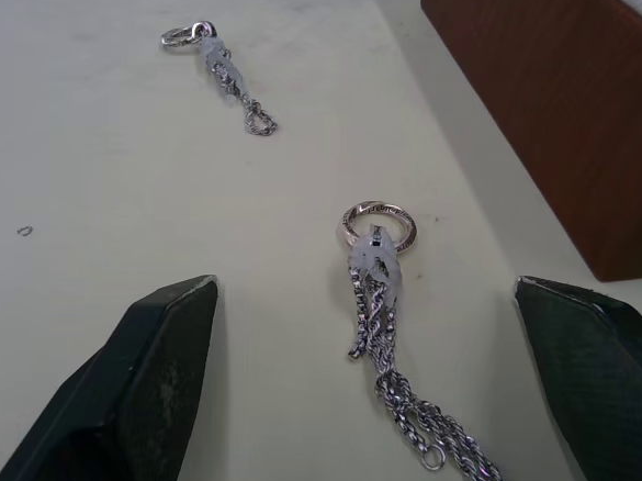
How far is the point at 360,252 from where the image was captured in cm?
10.2

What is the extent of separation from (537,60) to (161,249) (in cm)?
12.0

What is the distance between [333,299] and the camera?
102 millimetres

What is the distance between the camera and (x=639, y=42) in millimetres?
91

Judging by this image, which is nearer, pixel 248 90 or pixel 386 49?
pixel 248 90

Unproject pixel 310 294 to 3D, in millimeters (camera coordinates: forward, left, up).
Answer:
(103, 3, -13)

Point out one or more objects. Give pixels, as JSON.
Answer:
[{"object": "chain", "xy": [375, 272]}]

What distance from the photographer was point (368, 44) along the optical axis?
0.185m

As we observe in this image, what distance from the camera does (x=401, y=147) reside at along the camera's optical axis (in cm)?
14.0

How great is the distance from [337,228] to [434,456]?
0.059 m

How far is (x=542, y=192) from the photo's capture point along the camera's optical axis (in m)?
0.129

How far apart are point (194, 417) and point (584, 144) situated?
0.372 ft

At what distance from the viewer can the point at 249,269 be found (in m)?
0.108

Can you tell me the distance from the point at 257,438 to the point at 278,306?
0.029 metres

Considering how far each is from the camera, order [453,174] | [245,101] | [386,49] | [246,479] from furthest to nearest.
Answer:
[386,49]
[245,101]
[453,174]
[246,479]

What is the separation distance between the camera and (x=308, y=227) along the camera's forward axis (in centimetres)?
11.7

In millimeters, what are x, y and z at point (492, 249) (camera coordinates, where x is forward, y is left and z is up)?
(114, -45, -2)

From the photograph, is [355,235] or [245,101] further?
[245,101]
